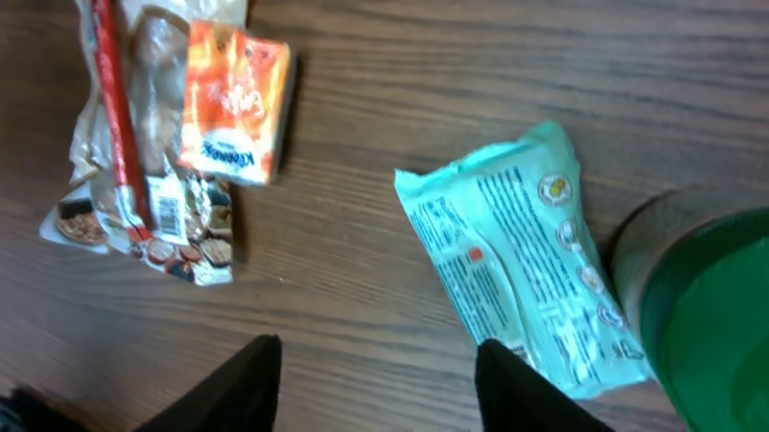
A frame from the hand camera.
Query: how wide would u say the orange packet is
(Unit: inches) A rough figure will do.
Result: 2 inches
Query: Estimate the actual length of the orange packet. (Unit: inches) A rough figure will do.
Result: 3 inches
